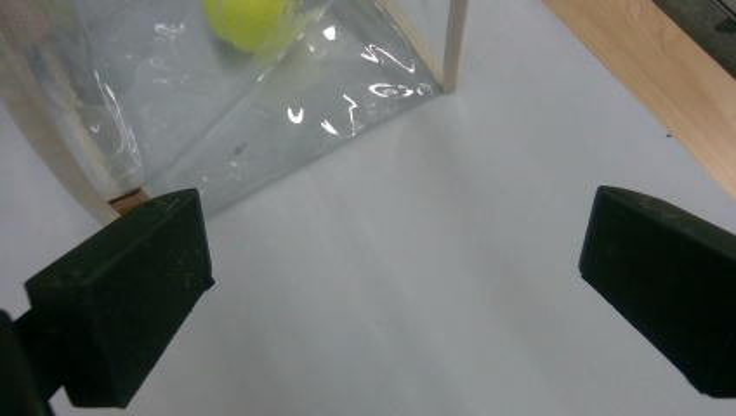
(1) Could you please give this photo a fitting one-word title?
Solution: Gripper
(2) Checking: how far is the spot at (191,104) from my camera right now, in centimeters?
Solution: About 28.3 cm.
(3) Need to know if the spot at (209,302) is further from the camera than the bag near (287,104). True or false?
Solution: False
(4) The ball near (247,19) is how far from the camera, in centimeters?
Solution: 26.0 cm.
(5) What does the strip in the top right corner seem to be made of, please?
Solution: It seems to be made of light-coloured wood.
(6) Has the spot at (700,342) got more than 3 cm of space between it and the camera? True or false?
Solution: True
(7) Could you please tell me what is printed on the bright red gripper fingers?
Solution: The fingers are black, not red.
